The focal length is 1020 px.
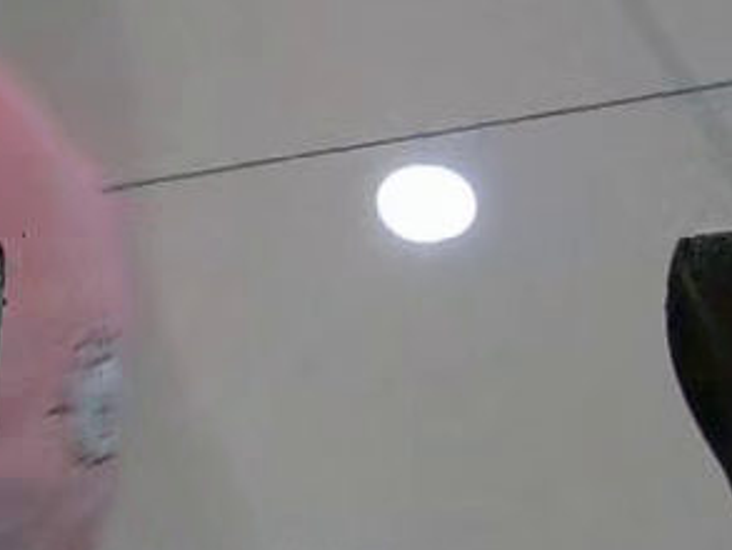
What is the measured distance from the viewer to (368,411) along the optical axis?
1.781ft

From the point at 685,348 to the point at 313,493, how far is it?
417 millimetres

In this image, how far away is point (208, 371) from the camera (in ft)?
1.76

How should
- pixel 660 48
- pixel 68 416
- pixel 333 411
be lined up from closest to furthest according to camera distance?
pixel 68 416 → pixel 333 411 → pixel 660 48

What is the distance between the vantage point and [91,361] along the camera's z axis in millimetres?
442

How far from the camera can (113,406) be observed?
47.8 centimetres

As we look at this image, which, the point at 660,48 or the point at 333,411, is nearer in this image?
the point at 333,411

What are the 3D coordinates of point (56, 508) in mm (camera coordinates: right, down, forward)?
(-134, 101, 434)

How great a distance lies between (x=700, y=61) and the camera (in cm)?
72.7

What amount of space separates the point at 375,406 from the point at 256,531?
95 mm

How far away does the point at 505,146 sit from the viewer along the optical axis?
0.66 m

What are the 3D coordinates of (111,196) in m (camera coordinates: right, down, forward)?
(-0.149, -0.046, 0.580)

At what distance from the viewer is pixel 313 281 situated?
0.58 meters

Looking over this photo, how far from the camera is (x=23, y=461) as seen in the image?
0.40m

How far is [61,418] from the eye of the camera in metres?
0.42

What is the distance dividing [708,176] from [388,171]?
0.21 metres

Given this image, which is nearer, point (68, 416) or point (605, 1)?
point (68, 416)

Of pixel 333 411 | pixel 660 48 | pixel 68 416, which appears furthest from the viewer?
pixel 660 48

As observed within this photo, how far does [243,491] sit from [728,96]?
1.445 ft

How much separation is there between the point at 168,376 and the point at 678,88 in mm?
409

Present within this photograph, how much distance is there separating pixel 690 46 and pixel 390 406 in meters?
0.37

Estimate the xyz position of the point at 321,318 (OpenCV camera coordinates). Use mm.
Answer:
(-26, 24, 570)
